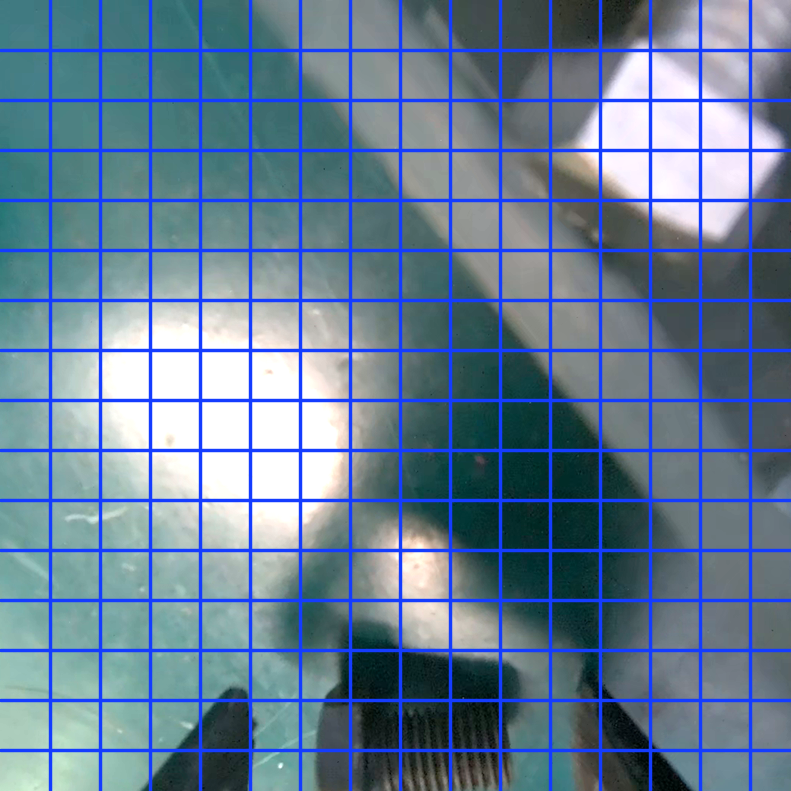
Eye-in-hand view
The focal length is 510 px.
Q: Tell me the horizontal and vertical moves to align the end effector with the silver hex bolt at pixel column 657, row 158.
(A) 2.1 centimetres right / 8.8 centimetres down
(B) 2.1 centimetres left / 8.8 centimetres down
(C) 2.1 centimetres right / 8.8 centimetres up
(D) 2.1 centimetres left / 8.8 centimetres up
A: (C)
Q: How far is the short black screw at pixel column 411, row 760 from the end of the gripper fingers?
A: 0.6 centimetres
